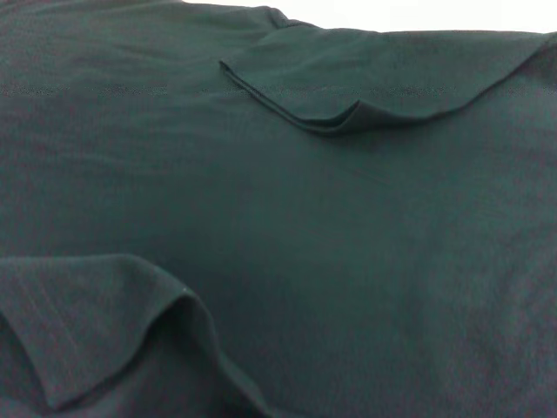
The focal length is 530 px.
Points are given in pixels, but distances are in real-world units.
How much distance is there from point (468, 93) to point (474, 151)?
0.211ft

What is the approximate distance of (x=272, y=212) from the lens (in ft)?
1.019

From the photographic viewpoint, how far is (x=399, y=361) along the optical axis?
23.3cm

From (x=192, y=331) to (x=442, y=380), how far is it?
11.1 cm

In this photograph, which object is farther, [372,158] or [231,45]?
[231,45]

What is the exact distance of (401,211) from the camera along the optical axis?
0.987 ft

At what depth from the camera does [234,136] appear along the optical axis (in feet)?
1.215

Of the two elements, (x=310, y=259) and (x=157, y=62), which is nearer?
(x=310, y=259)

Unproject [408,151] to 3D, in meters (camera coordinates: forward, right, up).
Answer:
(0.339, 0.087, 0.038)

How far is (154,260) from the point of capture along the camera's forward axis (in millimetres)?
291

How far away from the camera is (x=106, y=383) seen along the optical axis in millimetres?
233

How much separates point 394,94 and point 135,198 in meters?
0.197

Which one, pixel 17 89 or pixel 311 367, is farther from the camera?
pixel 17 89

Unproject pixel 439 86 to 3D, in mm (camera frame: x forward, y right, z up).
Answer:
(387, 121, 91)

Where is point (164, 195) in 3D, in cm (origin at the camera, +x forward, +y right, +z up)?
(33.1, -6.7, 1.0)

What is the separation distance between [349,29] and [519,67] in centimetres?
14.7

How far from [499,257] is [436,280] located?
3.6 cm

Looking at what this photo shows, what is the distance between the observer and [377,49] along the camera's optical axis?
0.435m

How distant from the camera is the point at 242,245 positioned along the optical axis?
293 millimetres

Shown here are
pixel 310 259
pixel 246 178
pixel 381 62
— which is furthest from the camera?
pixel 381 62

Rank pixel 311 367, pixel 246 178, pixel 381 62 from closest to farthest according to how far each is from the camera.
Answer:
pixel 311 367 → pixel 246 178 → pixel 381 62

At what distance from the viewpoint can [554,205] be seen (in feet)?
0.956

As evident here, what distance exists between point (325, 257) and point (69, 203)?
166 mm
